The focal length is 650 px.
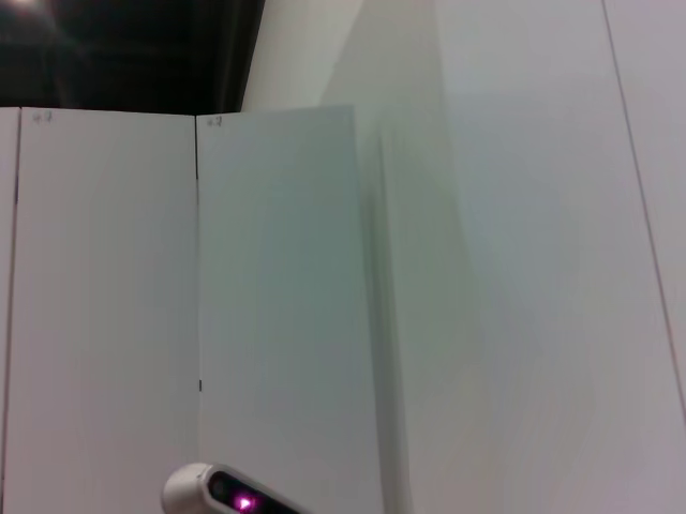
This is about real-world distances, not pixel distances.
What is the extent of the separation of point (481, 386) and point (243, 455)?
60.0 cm

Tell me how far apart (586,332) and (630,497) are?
16.9 cm

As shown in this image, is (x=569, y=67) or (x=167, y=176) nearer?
(x=569, y=67)

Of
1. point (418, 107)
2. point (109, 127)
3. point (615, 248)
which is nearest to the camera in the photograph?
point (615, 248)

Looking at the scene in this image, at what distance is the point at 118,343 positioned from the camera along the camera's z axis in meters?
1.37

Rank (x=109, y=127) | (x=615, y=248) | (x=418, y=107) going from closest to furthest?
(x=615, y=248)
(x=418, y=107)
(x=109, y=127)

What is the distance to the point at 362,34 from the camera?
156.4cm

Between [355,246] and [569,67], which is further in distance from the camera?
[355,246]

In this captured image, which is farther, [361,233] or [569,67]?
[361,233]

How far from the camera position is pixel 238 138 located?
149.4 centimetres

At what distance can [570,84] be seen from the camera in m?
0.73

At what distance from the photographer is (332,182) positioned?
1.47 metres

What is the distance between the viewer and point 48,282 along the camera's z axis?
4.516ft

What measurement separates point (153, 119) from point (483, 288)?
0.92 metres

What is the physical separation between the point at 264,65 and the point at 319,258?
204.8 centimetres

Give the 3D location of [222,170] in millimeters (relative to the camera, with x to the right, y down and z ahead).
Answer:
(-290, -202, 1473)

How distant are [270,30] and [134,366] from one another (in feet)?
6.85

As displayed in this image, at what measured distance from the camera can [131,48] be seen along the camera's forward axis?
411.1 cm

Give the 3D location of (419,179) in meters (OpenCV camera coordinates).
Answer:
(0.127, -0.148, 1.190)

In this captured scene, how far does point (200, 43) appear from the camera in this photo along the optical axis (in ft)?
13.54

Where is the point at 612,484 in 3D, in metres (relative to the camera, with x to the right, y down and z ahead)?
(0.267, 0.229, 0.667)

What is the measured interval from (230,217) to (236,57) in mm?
2510

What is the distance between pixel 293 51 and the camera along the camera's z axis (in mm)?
2465
